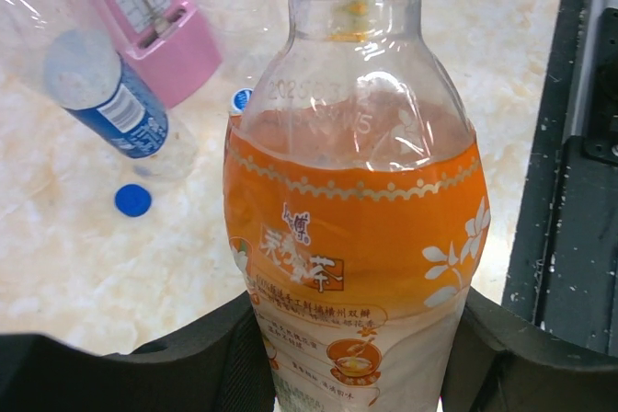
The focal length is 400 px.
<question>i want the orange bottle located at <358, 202> where the blue cap located at <133, 197> is. how far left/right, up/down and forward/back in camera terms? Report lengths in mm. Use signs: + is right and up and forward.</question>
<answer>(-214, +19, +302)</answer>
<question>Is the measured width of the blue cap located at <133, 197> below 17 millimeters? (yes/no)</question>
<answer>no</answer>
